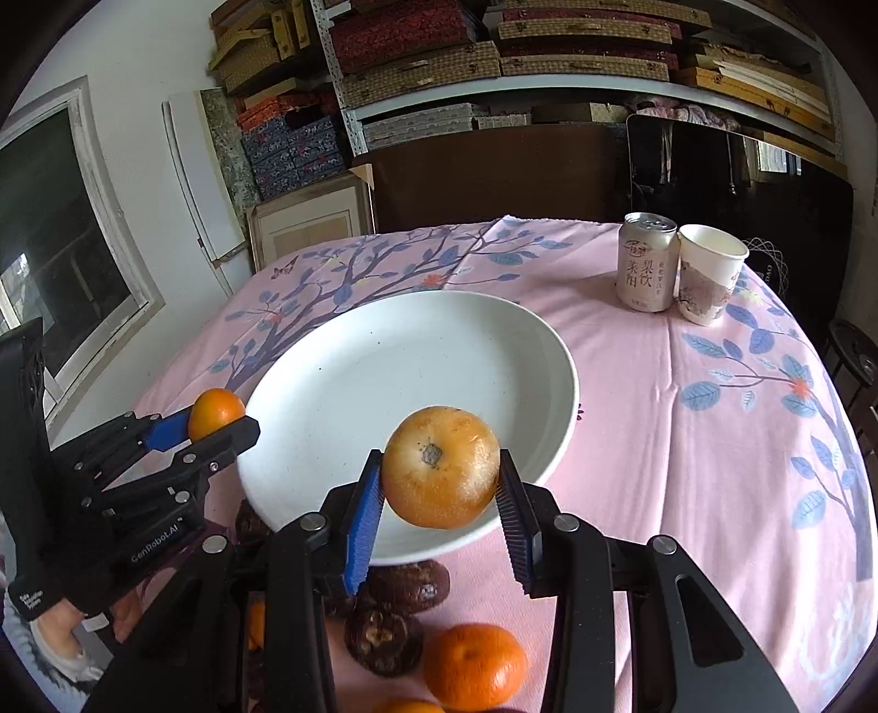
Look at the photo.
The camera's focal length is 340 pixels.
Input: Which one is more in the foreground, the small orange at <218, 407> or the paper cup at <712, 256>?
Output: the small orange
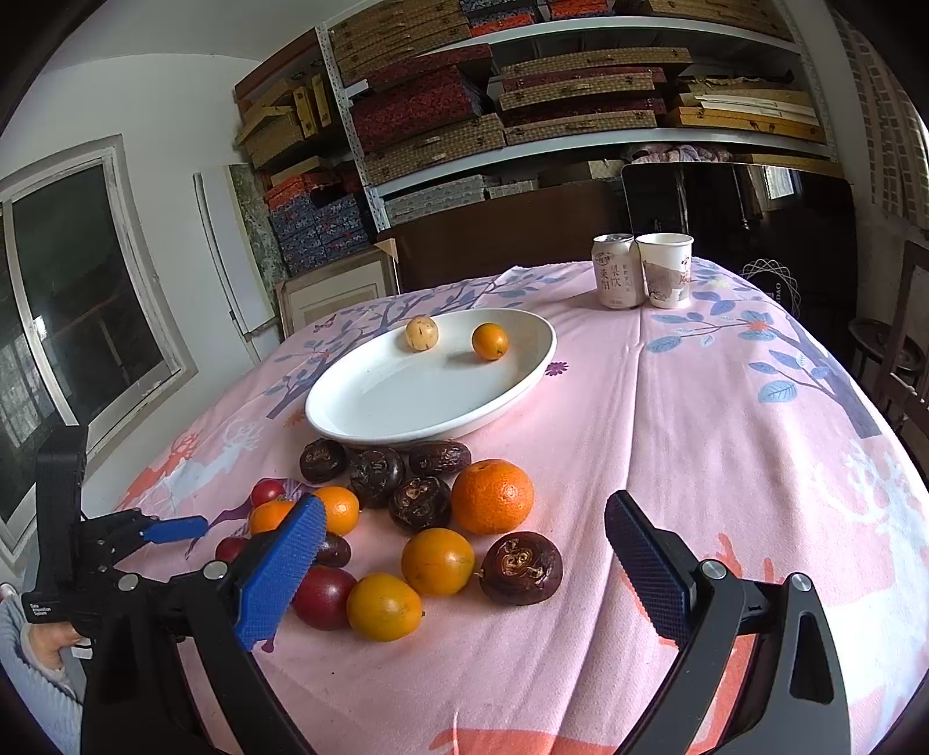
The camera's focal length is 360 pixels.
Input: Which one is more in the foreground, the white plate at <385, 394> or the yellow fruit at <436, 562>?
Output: the yellow fruit
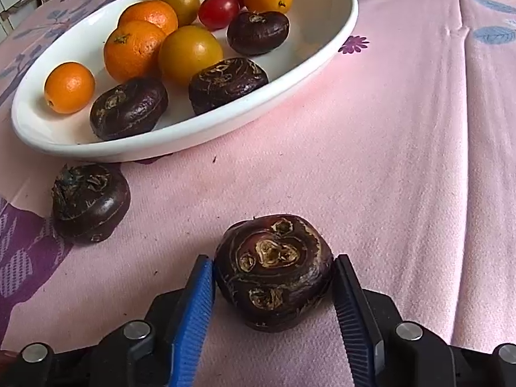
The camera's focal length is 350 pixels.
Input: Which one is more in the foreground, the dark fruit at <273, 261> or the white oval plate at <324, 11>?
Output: the dark fruit
